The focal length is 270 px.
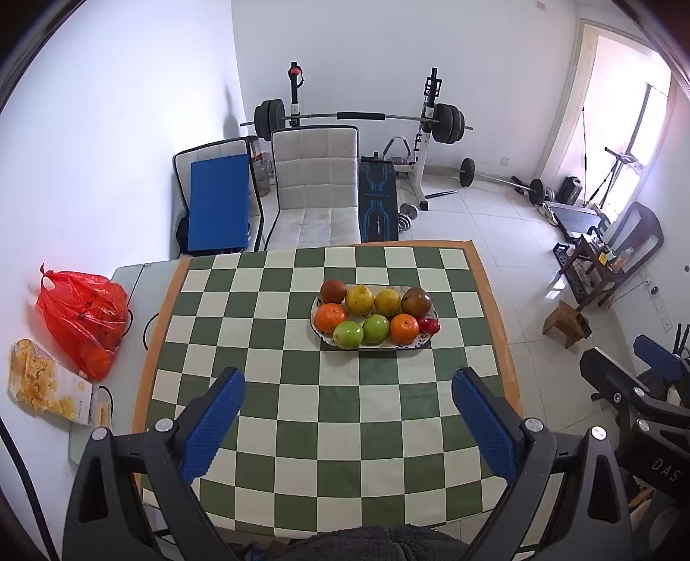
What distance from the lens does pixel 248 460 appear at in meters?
0.413

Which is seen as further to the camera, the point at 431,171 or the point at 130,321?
the point at 431,171

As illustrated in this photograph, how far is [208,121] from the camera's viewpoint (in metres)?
1.246

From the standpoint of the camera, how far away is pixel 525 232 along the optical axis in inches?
76.42

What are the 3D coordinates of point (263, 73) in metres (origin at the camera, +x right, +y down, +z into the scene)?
(-0.682, -1.787, 1.523)

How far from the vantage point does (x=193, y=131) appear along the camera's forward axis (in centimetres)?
111.6

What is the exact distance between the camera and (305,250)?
0.721 meters

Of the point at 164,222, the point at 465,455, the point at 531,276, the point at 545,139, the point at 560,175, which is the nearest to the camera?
the point at 465,455

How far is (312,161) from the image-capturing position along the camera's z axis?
3.709ft

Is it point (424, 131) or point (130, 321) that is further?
point (424, 131)

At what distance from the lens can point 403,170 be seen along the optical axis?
220.7cm

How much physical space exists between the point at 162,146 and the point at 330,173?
85.1 centimetres

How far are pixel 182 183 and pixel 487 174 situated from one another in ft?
9.060

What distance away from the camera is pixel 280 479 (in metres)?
0.396

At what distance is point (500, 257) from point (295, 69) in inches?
79.61

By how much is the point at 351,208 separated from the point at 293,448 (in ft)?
3.769

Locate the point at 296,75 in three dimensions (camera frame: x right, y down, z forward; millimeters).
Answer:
(-348, -1514, 1361)

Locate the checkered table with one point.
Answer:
[302, 432]
